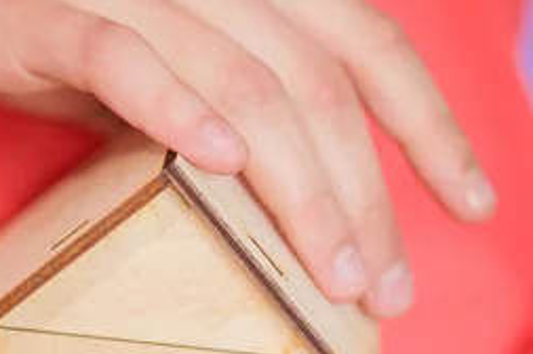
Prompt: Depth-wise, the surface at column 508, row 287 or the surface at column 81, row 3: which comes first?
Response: The surface at column 81, row 3

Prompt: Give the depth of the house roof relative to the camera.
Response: 466 millimetres

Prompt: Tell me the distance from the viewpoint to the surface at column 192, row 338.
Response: 487 millimetres

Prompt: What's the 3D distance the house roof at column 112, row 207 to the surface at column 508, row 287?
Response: 172 millimetres

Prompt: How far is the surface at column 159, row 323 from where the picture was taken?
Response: 486 millimetres

